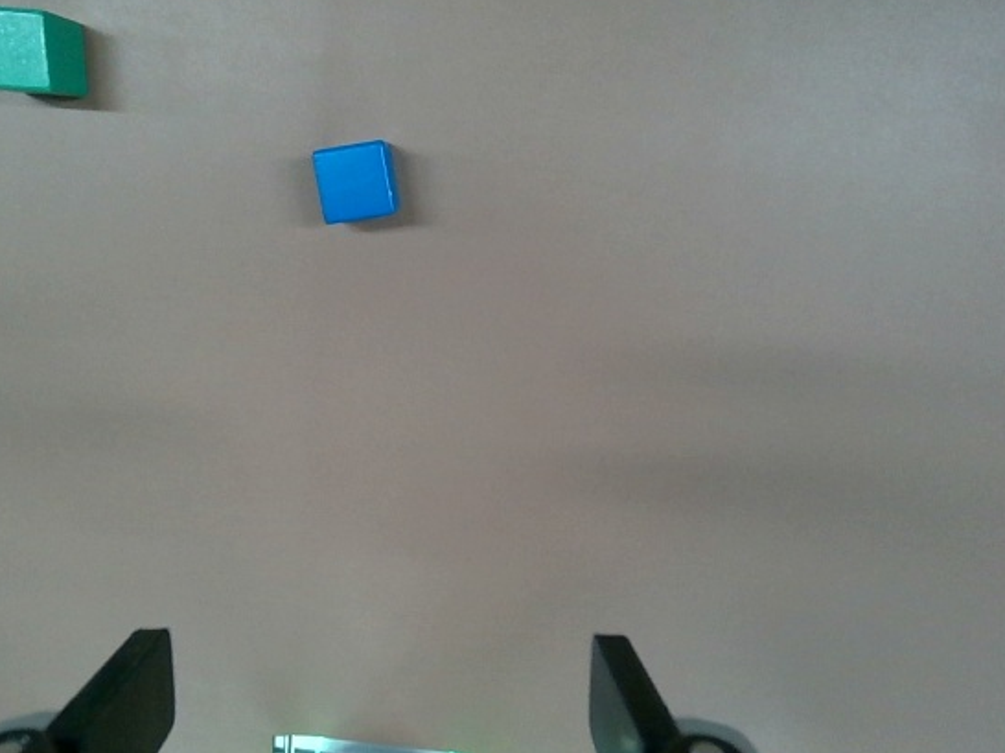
I'm about to grab the blue block near 356,175. How wide is it, in millimetres? Answer in JSON.

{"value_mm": 51}

What's the distance to the blue block near 356,175 from the camera position, in millimetres? Answer in JSON.

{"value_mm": 478}

